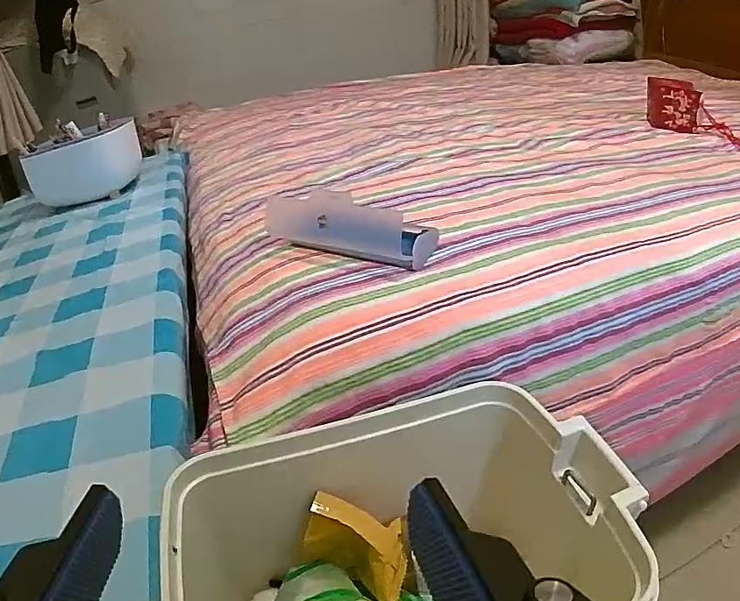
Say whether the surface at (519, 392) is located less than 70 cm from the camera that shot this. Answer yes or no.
yes
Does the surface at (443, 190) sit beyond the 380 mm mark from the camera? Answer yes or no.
yes
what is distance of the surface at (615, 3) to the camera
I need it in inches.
84.0 in
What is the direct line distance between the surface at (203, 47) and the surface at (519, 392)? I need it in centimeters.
270.5 cm
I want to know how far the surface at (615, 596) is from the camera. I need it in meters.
0.209 m
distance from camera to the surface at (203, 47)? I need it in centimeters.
246.4 cm
